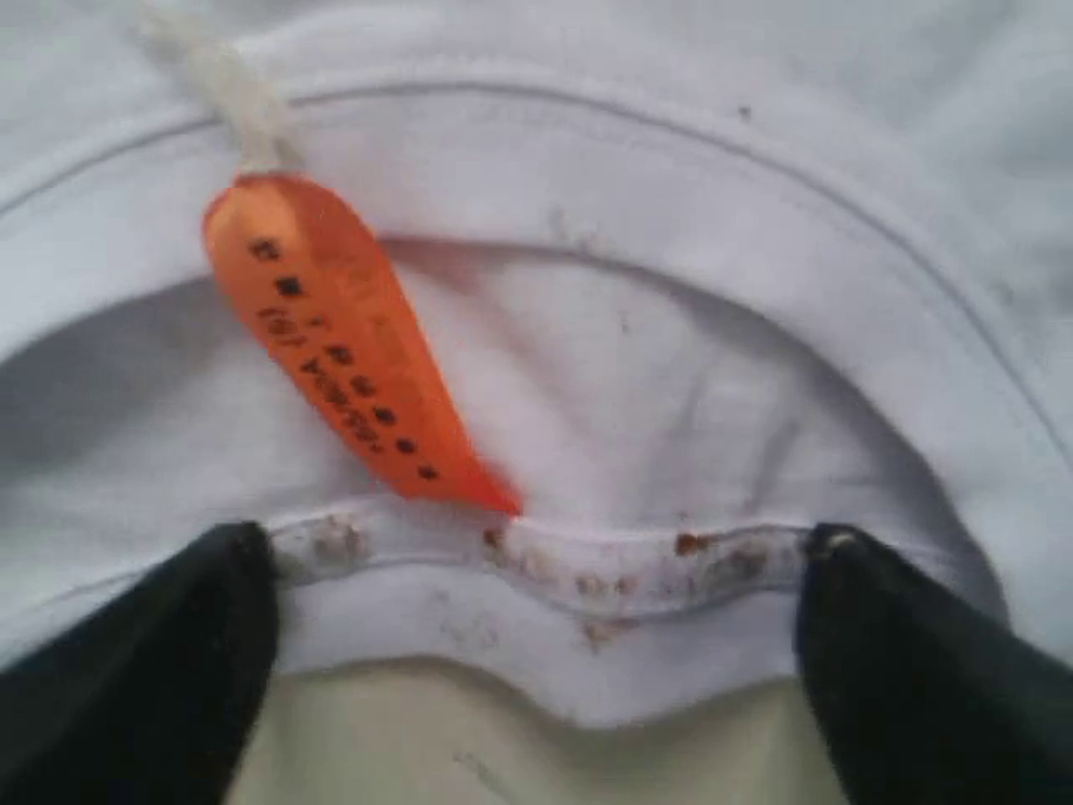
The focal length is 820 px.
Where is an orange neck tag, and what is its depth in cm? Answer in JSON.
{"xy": [342, 344], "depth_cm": 9.5}
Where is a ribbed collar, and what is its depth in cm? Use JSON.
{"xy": [554, 581], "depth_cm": 11.6}
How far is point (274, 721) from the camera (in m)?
0.13
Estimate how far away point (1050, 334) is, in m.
0.11
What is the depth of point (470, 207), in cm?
10.1
